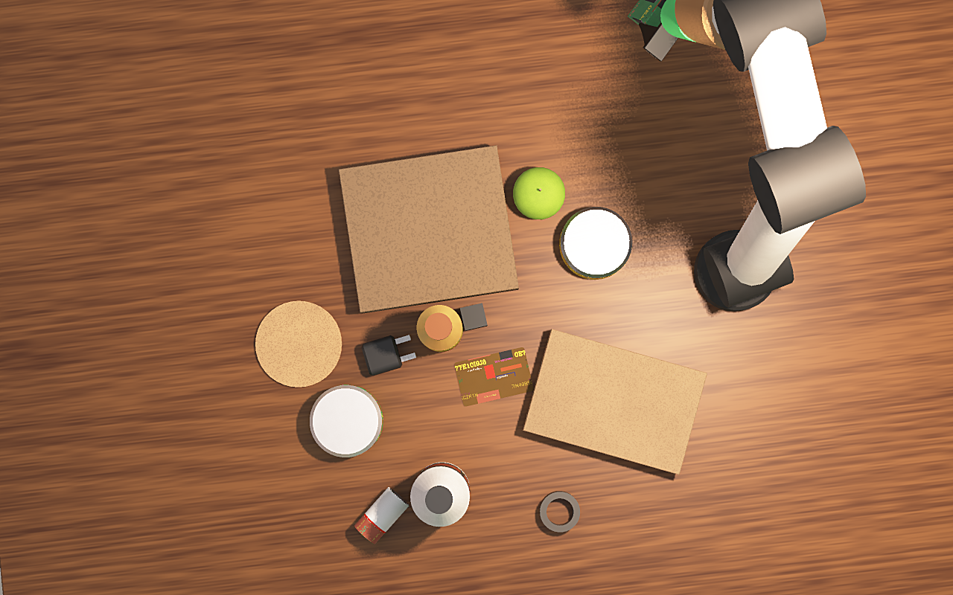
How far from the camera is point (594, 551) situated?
6.266ft

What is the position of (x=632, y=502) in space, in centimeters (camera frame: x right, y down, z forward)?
(18.6, 24.4, 191.3)

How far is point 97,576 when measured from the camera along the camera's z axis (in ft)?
6.261

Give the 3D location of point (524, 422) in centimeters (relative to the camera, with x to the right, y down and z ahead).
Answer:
(5.7, 14.9, 191.6)

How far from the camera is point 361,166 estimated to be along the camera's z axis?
1900mm

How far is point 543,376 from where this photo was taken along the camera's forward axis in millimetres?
1888

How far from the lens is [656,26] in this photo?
1.695 meters

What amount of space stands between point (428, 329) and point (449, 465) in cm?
18.6

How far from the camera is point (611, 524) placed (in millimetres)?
1912

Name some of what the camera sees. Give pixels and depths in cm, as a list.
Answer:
- battery [381,515]: 187.9 cm

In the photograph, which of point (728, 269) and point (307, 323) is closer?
point (728, 269)

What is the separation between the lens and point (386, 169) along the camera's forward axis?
1.899 meters

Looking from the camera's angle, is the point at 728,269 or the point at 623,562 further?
the point at 623,562

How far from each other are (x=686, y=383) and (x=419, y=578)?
0.392 m

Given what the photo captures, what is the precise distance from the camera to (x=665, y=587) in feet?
6.259

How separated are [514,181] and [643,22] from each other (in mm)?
307

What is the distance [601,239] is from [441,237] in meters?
0.190
